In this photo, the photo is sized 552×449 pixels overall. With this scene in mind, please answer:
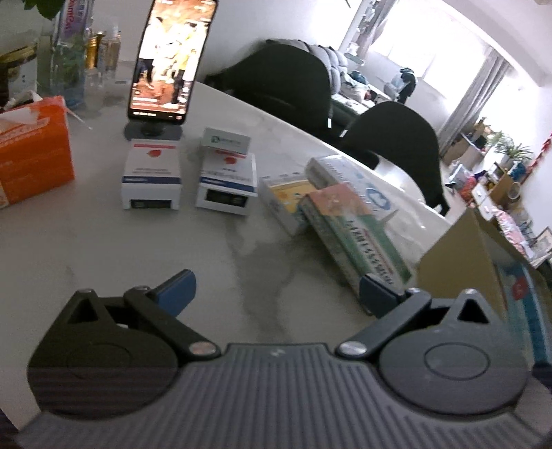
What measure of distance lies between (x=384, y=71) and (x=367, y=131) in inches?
147.28

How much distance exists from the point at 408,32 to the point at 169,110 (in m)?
4.695

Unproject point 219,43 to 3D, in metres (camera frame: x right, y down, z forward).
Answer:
(-0.281, -0.830, 1.014)

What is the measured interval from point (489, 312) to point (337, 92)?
254.8cm

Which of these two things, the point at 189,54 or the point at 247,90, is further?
the point at 247,90

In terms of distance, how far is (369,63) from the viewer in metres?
3.625

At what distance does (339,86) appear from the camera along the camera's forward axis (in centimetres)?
227.5

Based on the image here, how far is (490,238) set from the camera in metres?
0.247

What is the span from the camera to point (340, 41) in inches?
109.05

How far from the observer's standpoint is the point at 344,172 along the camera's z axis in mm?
332

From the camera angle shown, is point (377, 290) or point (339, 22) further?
point (339, 22)

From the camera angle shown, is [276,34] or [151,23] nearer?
[151,23]

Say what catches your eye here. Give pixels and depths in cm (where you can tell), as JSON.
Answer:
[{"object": "small card box", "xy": [226, 140], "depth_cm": 24.3}, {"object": "green-and-orange box", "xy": [348, 231], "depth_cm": 24.4}, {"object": "stand", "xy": [151, 131], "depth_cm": 29.2}, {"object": "white-blue box", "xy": [359, 183]}, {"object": "yellow box", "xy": [283, 197], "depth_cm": 26.9}, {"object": "orange tissue box", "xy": [31, 152]}]

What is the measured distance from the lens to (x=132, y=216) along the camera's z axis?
8.11 inches

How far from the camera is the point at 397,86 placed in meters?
3.461

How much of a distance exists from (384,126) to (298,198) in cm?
77.6

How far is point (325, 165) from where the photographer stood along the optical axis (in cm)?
33.1

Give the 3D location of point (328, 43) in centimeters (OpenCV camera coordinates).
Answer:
(58.1, -195.7, 241.9)
